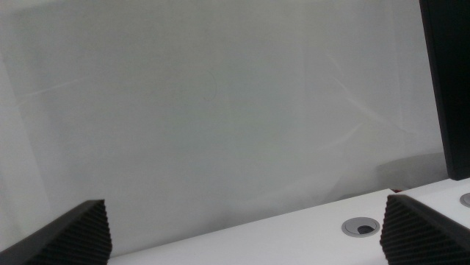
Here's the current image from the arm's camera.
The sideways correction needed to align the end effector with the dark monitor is 24 centimeters right.
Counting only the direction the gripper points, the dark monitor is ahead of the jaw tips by 33 centimeters.
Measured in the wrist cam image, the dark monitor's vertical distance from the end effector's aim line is 7 centimeters up.
